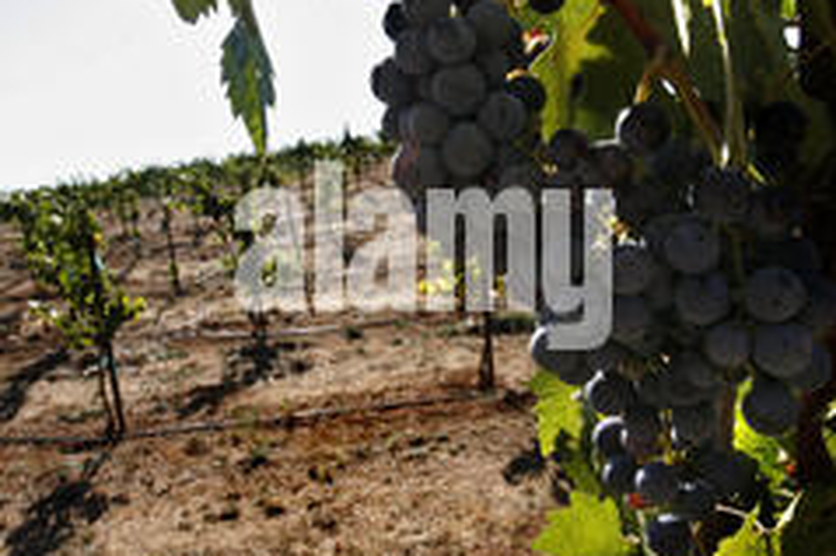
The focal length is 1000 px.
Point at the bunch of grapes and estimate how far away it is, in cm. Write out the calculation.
Position in the image: (690, 319)
Edge pixels: (662, 110), (687, 550)
Span in the image = sqrt((687 - 662)^2 + (550 - 110)^2) = 441 px
Real span: about 17.3 cm
Distance from the camera = focal length * real span / span in the image = 1000 * 17.3 / 441 = 39.2 cm
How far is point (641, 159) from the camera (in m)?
0.397
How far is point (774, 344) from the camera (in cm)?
37.1
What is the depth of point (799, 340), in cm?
36.9
